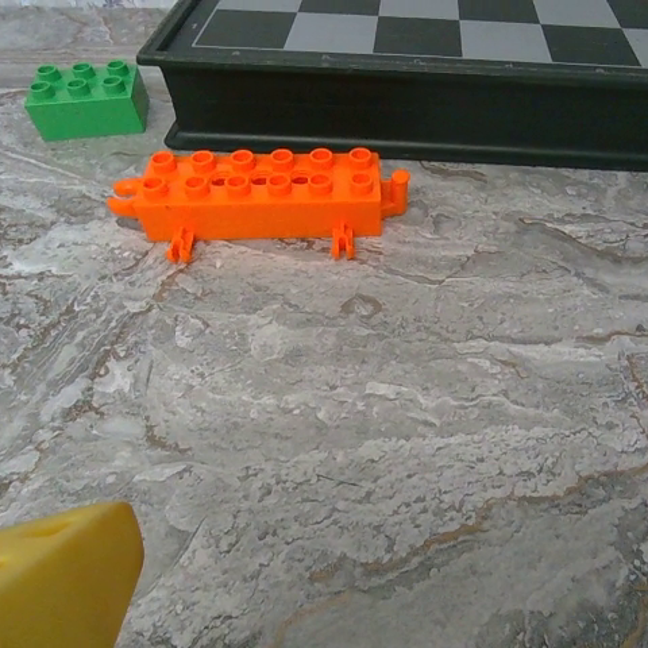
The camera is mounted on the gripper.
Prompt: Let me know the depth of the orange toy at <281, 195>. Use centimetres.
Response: 20.6 centimetres

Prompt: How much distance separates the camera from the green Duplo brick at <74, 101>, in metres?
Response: 0.245 metres

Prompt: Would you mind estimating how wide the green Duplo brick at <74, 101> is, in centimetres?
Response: 3.6 centimetres

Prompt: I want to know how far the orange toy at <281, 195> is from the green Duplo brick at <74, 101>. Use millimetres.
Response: 125 millimetres

